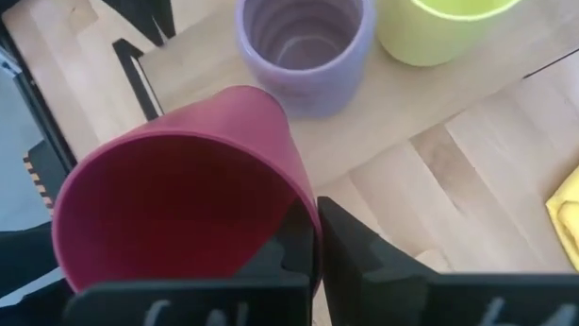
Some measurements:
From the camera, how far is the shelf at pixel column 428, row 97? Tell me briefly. The camera sees the shelf at pixel column 428, row 97 at a depth of 27.5 centimetres.
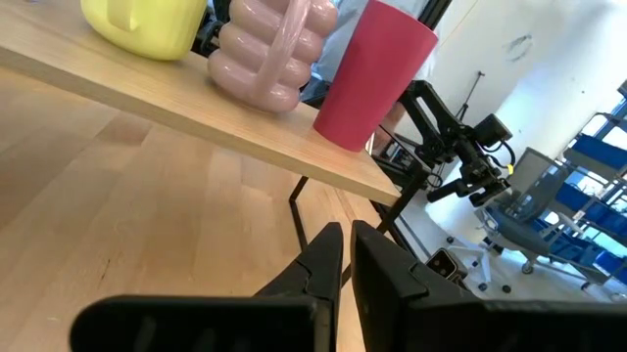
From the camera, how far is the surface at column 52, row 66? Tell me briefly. The camera sees the surface at column 52, row 66 at a depth of 16.3 centimetres.
